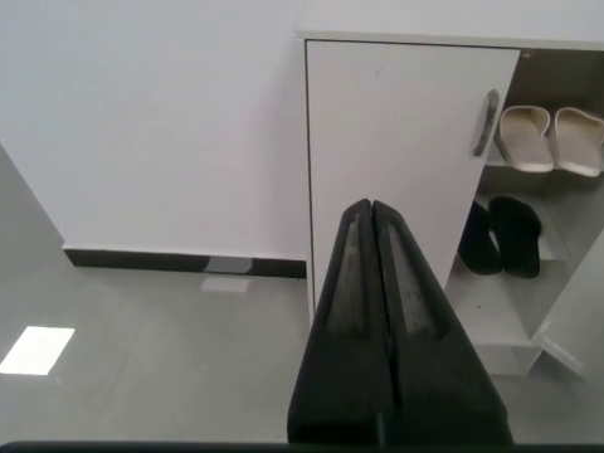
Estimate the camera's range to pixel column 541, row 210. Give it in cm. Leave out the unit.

81.1

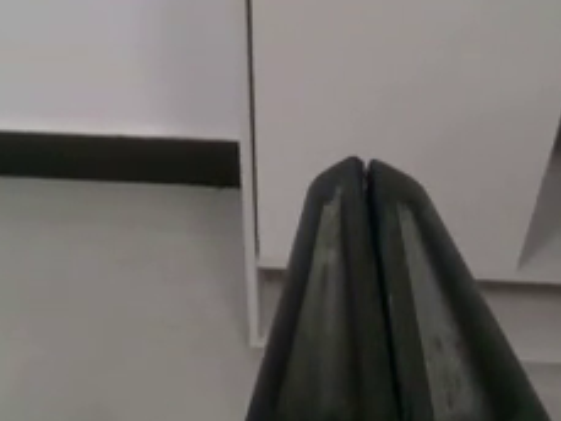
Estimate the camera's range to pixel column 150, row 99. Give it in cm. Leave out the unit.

92.4

